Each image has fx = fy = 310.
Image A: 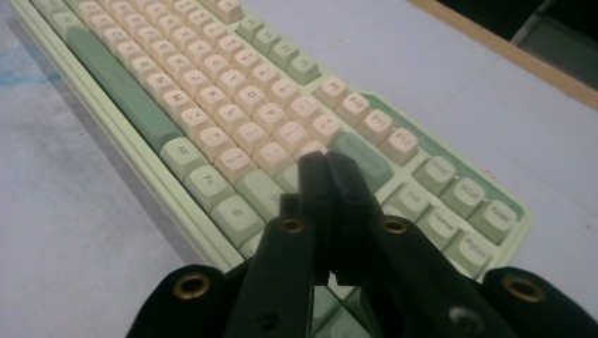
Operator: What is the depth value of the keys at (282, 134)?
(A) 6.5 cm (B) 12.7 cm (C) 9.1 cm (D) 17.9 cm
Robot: (D)
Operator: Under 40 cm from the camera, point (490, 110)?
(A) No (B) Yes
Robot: (B)
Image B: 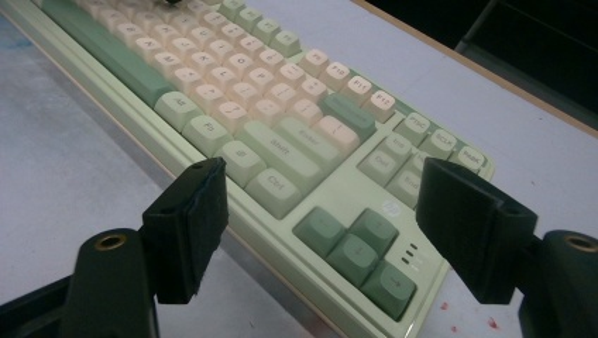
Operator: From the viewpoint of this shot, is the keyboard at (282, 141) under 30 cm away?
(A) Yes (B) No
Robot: (A)
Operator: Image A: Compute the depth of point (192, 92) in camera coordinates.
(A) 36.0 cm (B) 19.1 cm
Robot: (B)
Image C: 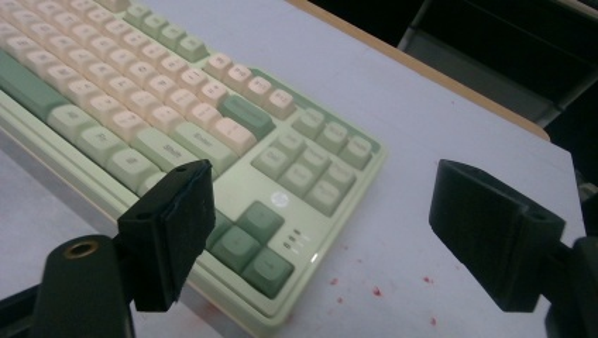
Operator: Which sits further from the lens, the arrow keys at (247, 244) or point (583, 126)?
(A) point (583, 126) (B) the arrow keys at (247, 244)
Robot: (A)
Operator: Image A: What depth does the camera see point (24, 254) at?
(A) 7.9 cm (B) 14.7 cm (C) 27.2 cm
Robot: (B)
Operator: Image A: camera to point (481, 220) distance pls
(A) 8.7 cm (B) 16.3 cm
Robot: (B)
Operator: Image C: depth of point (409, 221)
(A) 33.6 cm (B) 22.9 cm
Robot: (B)
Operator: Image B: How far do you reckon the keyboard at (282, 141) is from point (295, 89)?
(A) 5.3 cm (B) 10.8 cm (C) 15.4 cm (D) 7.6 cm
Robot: (A)
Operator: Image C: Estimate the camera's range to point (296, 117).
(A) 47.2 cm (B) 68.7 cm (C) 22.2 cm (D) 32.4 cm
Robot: (C)
